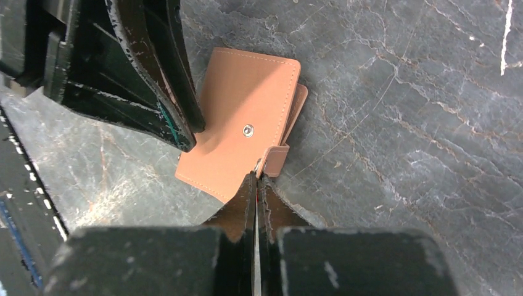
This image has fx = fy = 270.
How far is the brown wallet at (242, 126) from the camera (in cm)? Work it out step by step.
Real size ≈ 10.4 cm
Edges: (220, 200), (265, 55)
Apparent size = √((265 - 220)² + (200 - 55)²) = 152 px
Depth = focal length × real size / apparent size = 270 × 10.4 / 152 = 18.5 cm
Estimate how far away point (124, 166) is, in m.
0.242
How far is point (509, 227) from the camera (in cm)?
16.1
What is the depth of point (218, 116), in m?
0.193
